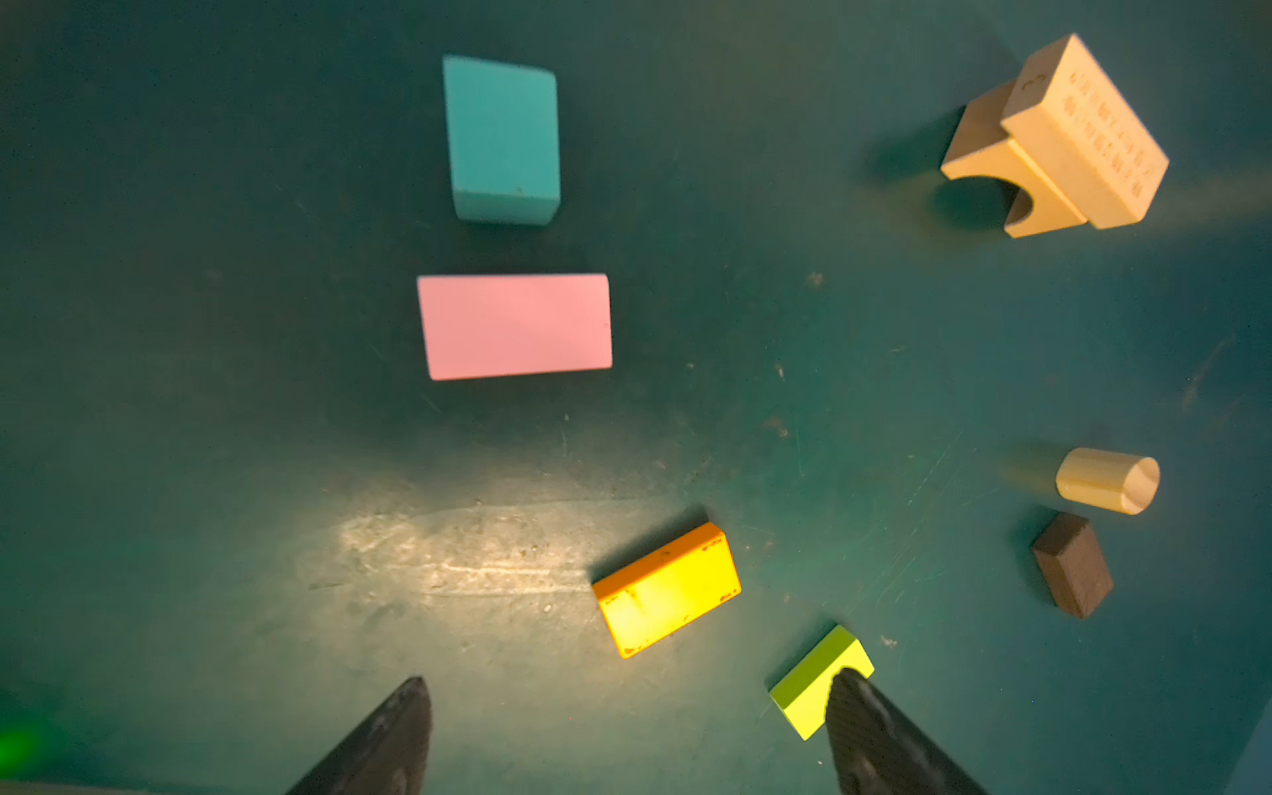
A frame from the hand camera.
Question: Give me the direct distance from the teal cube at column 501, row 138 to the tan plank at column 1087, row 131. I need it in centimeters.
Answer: Best guess: 20.5 centimeters.

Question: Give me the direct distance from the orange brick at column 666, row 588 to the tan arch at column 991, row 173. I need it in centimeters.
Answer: Best guess: 21.0 centimeters.

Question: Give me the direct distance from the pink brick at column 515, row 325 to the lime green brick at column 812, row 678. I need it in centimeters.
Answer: Best guess: 20.6 centimeters.

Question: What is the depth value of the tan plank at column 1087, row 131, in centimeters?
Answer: Roughly 16.0 centimeters from the viewpoint.

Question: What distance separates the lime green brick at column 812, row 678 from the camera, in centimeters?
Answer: Around 21.9 centimeters.

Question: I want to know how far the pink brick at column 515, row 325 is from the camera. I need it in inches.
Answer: 5.6 inches or so.

